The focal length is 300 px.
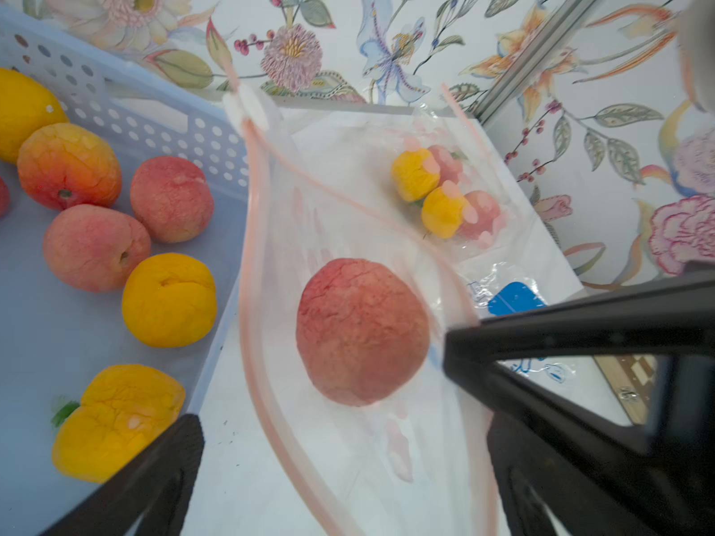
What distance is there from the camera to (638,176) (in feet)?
1.705

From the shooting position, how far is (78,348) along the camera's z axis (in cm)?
21.1

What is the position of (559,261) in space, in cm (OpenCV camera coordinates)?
(36.0, -1.1, 55.0)

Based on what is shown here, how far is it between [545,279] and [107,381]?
0.570m

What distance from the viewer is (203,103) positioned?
250mm

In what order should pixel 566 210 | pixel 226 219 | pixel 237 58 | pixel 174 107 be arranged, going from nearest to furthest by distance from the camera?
pixel 174 107 < pixel 226 219 < pixel 237 58 < pixel 566 210

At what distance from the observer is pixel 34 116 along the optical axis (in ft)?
0.698

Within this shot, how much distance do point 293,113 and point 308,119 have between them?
0.071 ft

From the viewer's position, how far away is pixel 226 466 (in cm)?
22.6

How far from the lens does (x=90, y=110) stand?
0.255 metres

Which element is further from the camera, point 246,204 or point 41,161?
point 246,204

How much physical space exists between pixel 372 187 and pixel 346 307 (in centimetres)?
32.8

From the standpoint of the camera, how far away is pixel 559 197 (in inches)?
24.41

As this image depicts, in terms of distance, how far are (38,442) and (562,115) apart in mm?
818

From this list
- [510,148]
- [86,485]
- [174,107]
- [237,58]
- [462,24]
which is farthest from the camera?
[510,148]

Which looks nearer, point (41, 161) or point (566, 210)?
point (41, 161)

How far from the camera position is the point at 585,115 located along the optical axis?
562 mm

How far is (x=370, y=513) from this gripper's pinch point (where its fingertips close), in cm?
21.5

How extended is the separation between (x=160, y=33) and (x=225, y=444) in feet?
1.325

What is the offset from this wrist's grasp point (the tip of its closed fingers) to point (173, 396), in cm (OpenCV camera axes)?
(-11.5, 2.8, 9.3)

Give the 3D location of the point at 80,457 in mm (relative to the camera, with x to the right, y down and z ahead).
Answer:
(-143, 92, 152)

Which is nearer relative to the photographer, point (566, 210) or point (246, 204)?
point (246, 204)

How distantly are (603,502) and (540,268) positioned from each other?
52.2 centimetres

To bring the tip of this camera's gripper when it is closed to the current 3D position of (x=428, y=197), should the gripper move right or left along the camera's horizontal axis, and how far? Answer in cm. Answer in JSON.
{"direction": "right", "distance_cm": 9.4}

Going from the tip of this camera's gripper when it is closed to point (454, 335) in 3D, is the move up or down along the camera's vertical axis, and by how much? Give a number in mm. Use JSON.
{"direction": "up", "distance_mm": 27}

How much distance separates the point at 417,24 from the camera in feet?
1.522

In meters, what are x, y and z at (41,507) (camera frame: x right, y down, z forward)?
(-0.190, 0.135, 0.176)
